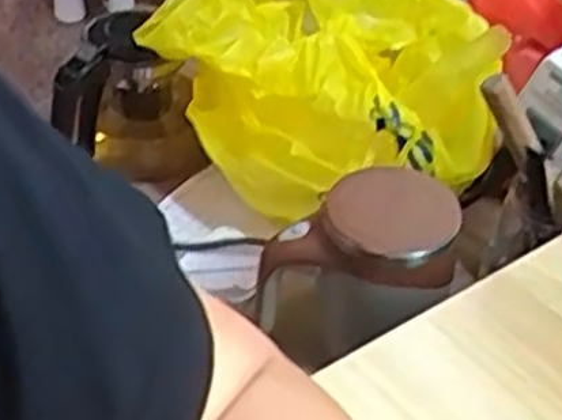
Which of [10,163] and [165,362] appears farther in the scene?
[165,362]

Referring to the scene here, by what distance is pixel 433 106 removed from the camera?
0.745 meters

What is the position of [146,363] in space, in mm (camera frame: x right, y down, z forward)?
(-35, 40, 252)

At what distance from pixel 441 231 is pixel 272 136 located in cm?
17.4

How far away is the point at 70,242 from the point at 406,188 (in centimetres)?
43.9

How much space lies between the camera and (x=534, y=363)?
1.550 ft

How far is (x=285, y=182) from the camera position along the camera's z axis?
2.372 feet

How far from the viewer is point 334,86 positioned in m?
0.702

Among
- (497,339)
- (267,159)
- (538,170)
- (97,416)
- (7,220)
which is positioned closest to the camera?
(7,220)

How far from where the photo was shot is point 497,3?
86.5 centimetres

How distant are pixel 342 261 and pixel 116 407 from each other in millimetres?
372

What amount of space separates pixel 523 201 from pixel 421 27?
167 millimetres

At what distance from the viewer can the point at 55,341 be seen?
0.756 feet

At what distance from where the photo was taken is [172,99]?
851mm

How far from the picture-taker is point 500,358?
472mm

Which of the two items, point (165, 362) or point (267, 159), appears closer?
point (165, 362)

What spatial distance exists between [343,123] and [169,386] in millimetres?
453

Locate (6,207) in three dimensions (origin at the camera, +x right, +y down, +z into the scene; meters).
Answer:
(-0.063, -0.001, 0.221)

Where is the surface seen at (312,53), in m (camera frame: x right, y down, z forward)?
(0.024, -0.118, 0.725)

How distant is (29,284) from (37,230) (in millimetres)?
13

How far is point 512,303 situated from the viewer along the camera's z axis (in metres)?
0.503

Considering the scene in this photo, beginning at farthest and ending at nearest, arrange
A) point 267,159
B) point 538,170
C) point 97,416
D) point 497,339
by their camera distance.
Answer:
point 267,159 > point 538,170 > point 497,339 > point 97,416

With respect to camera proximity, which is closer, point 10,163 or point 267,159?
point 10,163
